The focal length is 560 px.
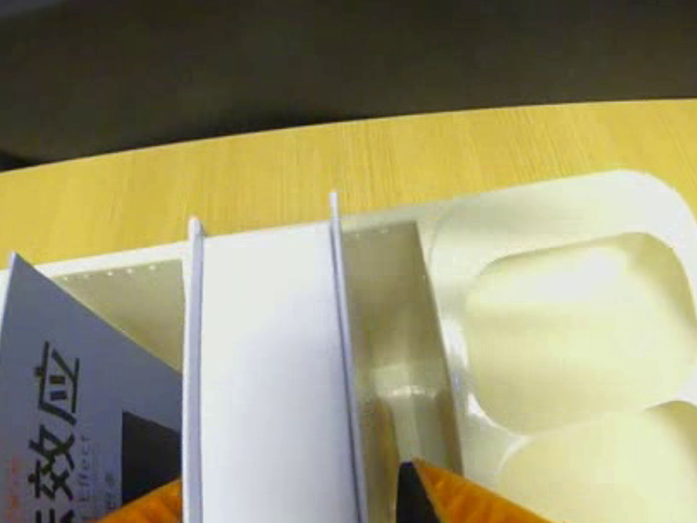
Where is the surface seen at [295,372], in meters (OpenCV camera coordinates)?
(-0.011, 0.027, 0.113)

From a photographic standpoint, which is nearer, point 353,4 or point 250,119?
point 353,4

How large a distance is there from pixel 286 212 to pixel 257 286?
265mm

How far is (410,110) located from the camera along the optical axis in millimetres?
422

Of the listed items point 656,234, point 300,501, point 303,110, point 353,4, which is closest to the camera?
point 300,501

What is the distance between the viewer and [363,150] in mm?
410

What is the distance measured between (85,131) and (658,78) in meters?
0.489

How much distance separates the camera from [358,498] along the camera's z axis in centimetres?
9.9

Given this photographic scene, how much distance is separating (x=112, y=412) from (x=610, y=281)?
0.569ft

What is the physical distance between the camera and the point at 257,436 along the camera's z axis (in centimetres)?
10.6

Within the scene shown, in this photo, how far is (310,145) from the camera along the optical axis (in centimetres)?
41.3

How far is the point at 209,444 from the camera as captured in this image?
10.7cm

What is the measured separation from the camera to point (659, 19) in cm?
33.6

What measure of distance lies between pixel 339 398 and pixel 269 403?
0.015 m

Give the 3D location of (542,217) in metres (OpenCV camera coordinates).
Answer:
(0.065, -0.016, 0.175)

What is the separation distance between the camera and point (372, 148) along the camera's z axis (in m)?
0.410

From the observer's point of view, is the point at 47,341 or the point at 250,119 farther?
the point at 250,119

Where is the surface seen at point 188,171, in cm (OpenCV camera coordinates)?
(-12.4, -8.0, 40.9)

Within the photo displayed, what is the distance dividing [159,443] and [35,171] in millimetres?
363

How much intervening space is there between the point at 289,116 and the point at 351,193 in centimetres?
9.1

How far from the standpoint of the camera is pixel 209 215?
0.389 meters

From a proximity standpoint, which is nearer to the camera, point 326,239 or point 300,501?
point 300,501

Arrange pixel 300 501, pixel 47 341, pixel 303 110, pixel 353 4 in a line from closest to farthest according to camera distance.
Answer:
pixel 300 501
pixel 47 341
pixel 353 4
pixel 303 110
